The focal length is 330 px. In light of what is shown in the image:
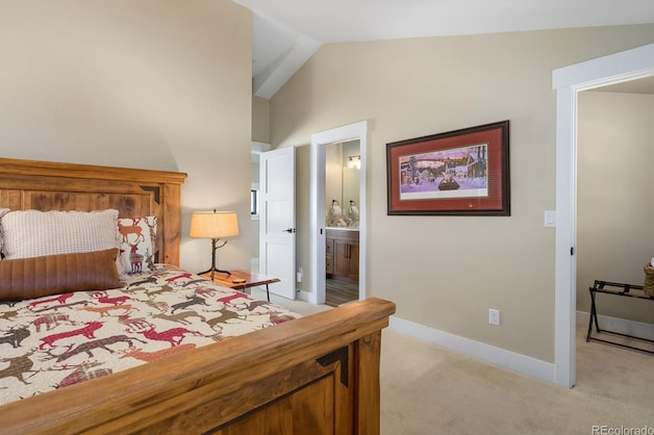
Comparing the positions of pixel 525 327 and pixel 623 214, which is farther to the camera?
pixel 623 214

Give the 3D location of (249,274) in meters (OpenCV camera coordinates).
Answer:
(-0.71, 0.52, 3.01)

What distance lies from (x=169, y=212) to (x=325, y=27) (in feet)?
7.76

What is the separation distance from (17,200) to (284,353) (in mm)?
2194

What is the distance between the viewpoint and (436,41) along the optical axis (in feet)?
9.56

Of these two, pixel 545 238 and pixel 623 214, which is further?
pixel 623 214

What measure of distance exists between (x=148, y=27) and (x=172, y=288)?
84.7 inches

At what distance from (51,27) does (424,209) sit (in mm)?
3082

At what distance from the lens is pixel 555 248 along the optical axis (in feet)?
7.47

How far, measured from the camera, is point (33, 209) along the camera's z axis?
80.7 inches

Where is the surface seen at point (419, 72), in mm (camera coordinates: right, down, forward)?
(844, -1332, 3040)

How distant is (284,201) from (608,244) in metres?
3.55

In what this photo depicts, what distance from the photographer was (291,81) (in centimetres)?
451

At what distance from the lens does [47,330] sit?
114 cm

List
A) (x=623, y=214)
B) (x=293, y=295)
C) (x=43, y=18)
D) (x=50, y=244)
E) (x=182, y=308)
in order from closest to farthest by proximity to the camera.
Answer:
1. (x=182, y=308)
2. (x=50, y=244)
3. (x=43, y=18)
4. (x=623, y=214)
5. (x=293, y=295)

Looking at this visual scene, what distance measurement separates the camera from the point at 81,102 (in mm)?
2322

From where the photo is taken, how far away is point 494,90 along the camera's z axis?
2.58m

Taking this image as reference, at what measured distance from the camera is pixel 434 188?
294 centimetres

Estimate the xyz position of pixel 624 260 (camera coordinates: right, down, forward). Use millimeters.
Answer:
(2877, 418, 3215)

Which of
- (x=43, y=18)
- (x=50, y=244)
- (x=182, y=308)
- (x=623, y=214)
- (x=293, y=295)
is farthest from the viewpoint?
(x=293, y=295)

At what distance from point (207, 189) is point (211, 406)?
2523mm

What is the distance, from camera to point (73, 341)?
3.41 feet

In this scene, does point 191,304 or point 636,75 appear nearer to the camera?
point 191,304
